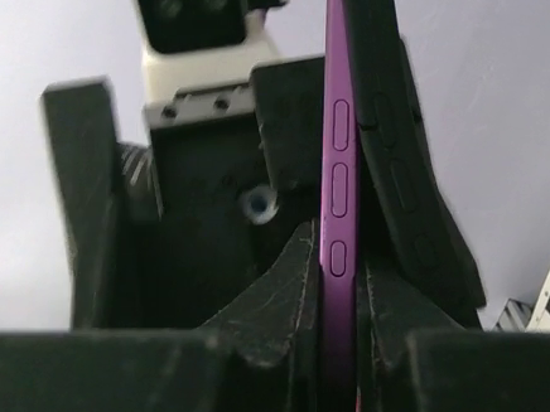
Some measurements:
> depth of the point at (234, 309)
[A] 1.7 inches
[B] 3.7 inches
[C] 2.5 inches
[B] 3.7 inches
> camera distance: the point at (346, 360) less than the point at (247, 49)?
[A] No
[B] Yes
[B] Yes
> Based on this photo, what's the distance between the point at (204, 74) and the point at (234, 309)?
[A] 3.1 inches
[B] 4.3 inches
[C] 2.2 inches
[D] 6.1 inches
[D] 6.1 inches
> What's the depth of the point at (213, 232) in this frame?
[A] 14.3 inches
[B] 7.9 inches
[B] 7.9 inches
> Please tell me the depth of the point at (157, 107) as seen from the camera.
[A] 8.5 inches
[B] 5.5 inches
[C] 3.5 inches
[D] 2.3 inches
[A] 8.5 inches
